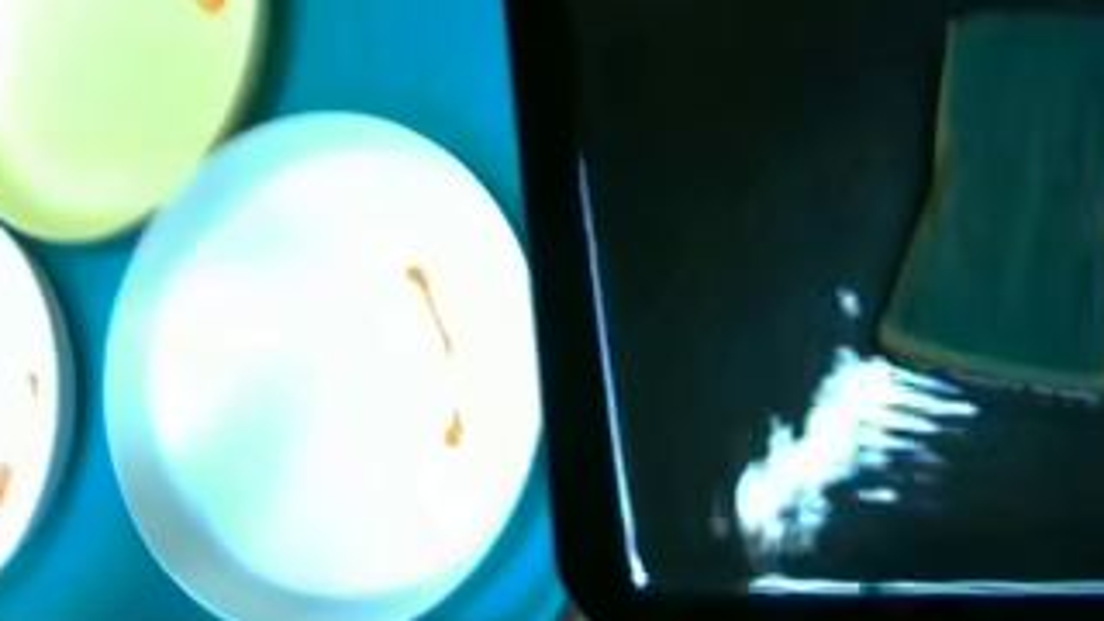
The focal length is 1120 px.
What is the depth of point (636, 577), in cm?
34.4
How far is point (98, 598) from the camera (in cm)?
45.8
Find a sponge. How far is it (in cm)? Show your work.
Pixel: (1040, 191)
Edge pixels: (989, 385), (1074, 15)
Span in the image = √((1074 − 989)² + (385 − 15)²) = 380 px
Physical span ≈ 10.0 cm
Distance from the camera = focal length × physical span / span in the image = 1120 × 10.0 / 380 = 29.5 cm
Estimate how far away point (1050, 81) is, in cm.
29.4
